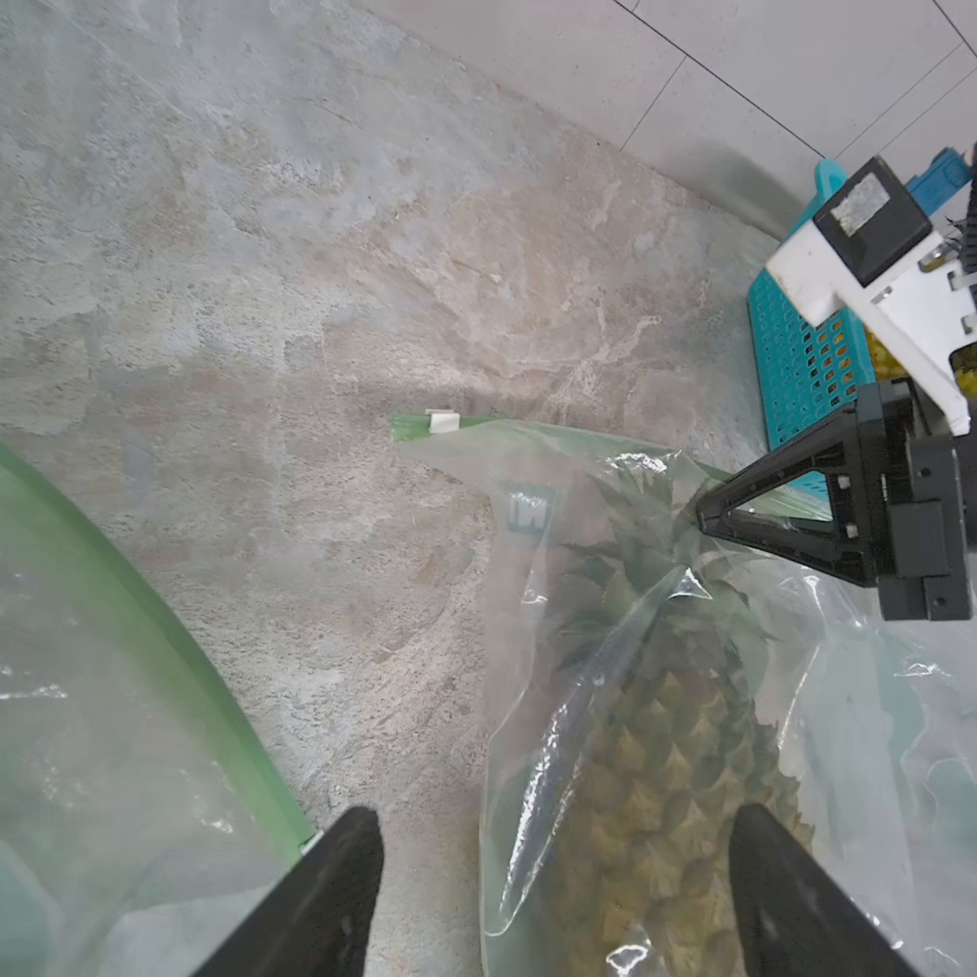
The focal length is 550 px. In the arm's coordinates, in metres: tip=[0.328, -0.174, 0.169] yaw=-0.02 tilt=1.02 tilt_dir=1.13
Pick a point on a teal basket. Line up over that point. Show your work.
Teal basket: pixel (812, 364)
Spot straight below the gripper: (339, 794)
Offset right in the image ≈ 0.285 m
Offset up in the image ≈ 0.270 m
Image right, in the arm's axes = (cos(yaw), sin(yaw)) = (cos(-0.02), sin(-0.02)) = (1.000, -0.020)
Image up, in the arm's axes = (-sin(yaw), cos(yaw)) = (0.020, 1.000)
Move = offset right × image right + offset up × image up = 0.285 × (1.000, -0.020) + 0.270 × (0.020, 1.000) = (0.290, 0.264) m
Target = tip + move = (0.328, -0.174) + (0.290, 0.264) = (0.618, 0.090) m
Length of the move = √(0.290² + 0.264²) = 0.392 m
Already lined up (within 0.02 m)? 0.392 ≥ 0.02, so no
